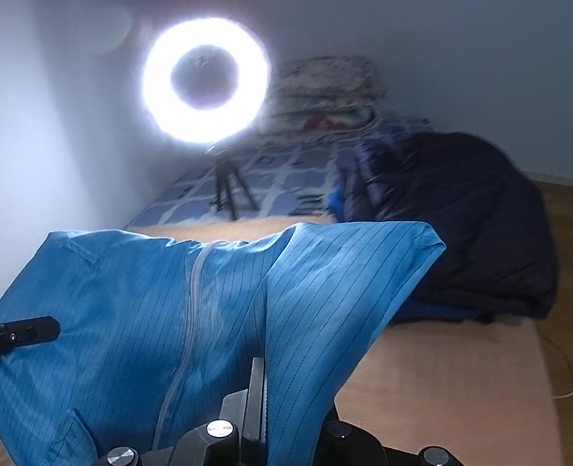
**the depth at pixel (x=450, y=85) (inches)? Number only.**
53

**How far is pixel (x=322, y=403) from where the picture was taken (inches)? Number only.**
3

**Need depth of pixel (x=324, y=405) from the camera. (in inches) Number only.**
3

**Give me the depth of pixel (x=11, y=429). (in inches) Number only.**
5

**Compared with pixel (x=274, y=408), is pixel (x=529, y=197) closer to the camera? Return a boolean.**
False

**Need depth of pixel (x=174, y=176) from the camera. (in inches) Number only.**
46

